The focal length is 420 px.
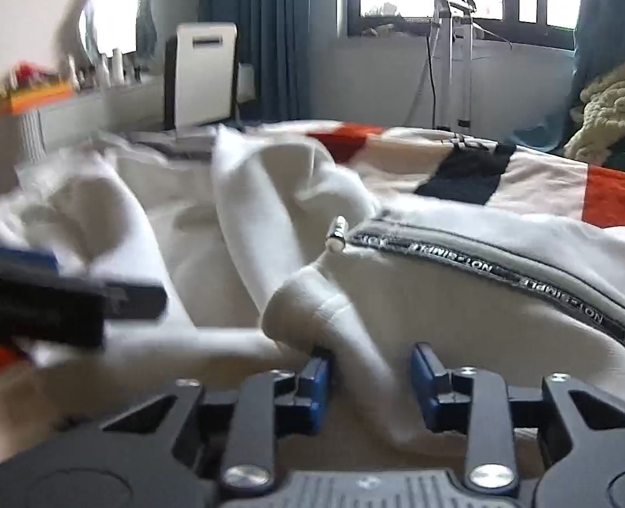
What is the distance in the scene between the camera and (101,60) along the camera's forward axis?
4.667 ft

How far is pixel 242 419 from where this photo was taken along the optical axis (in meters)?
0.076

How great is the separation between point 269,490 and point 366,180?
1.731 ft

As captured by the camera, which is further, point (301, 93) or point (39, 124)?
point (301, 93)

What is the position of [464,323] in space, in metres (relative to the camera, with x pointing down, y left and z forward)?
(0.026, -0.056, 0.148)

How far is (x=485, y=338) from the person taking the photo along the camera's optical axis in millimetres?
144

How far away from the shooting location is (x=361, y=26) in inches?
69.30

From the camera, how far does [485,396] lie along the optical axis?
81 mm

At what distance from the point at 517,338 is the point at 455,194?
1.300 ft

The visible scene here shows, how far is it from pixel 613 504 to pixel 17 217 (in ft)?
1.749

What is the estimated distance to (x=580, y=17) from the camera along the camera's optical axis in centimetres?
112.6

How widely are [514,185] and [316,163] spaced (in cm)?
32.5

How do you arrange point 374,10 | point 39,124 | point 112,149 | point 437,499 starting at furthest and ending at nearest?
1. point 374,10
2. point 39,124
3. point 112,149
4. point 437,499

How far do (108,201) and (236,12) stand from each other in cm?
185.9

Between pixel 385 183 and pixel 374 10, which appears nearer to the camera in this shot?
pixel 385 183

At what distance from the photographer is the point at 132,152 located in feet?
1.718

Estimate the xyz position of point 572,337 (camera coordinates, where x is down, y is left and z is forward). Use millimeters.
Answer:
(31, -94, 130)

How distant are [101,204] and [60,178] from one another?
17.1 centimetres

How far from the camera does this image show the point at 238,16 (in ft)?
6.032

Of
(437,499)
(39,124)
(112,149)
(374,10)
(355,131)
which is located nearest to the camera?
(437,499)

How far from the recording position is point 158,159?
0.507 metres

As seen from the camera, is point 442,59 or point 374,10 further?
point 374,10

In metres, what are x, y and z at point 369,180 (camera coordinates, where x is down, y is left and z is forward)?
(-0.100, -0.076, 0.559)
